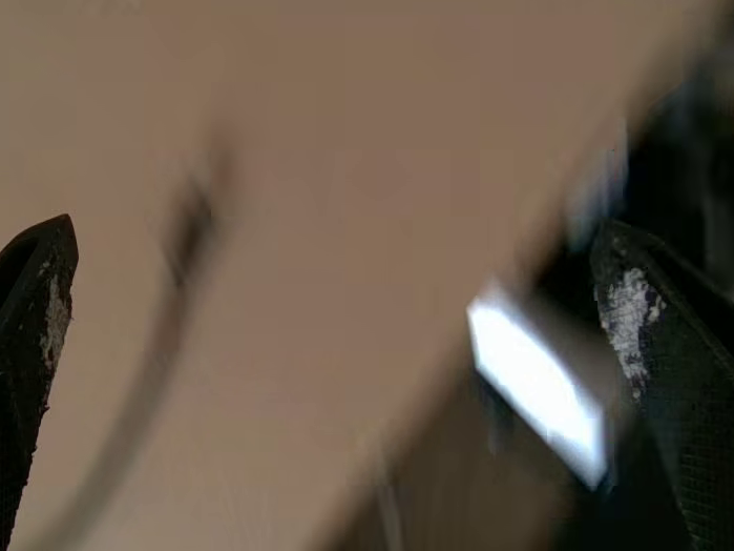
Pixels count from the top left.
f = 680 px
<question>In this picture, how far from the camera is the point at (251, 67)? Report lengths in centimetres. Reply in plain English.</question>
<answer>I'd say 28.1 cm.</answer>
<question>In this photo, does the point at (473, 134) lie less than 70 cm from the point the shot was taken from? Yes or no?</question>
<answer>yes</answer>
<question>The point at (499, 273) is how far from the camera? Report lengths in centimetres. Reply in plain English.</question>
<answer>Around 28.3 cm.</answer>
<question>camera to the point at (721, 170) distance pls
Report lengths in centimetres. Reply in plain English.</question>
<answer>Depth: 29.7 cm.</answer>
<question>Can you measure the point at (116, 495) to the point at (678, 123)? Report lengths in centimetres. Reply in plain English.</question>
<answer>I'd say 28.1 cm.</answer>
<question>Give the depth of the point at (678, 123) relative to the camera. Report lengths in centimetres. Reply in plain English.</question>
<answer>Somewhere near 29.3 cm.</answer>
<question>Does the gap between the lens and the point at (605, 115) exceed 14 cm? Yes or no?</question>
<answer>yes</answer>
